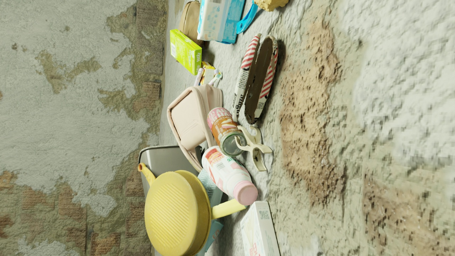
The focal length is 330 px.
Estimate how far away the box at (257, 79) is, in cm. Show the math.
Edge pixels: (270, 35), (248, 123)
Real span ≈ 15.7 cm
Span in the image = √((270 − 248)² + (123 − 35)²) = 91 px
Depth = focal length × real span / span in the image = 330 × 15.7 / 91 = 56.9 cm
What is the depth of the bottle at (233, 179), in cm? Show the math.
Edge pixels: (205, 150), (255, 200)
Real span ≈ 14.0 cm
Span in the image = √((255 − 205)² + (200 − 150)²) = 71 px
Depth = focal length × real span / span in the image = 330 × 14.0 / 71 = 65.1 cm
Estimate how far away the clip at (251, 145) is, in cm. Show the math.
Edge pixels: (235, 136), (265, 170)
Real span ≈ 8.0 cm
Span in the image = √((265 − 235)² + (170 − 136)²) = 45 px
Depth = focal length × real span / span in the image = 330 × 8.0 / 45 = 58.7 cm
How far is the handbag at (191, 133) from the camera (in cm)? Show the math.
Edge pixels: (210, 85), (196, 170)
Real span ≈ 23.3 cm
Span in the image = √((210 − 196)² + (170 − 85)²) = 86 px
Depth = focal length × real span / span in the image = 330 × 23.3 / 86 = 89.4 cm
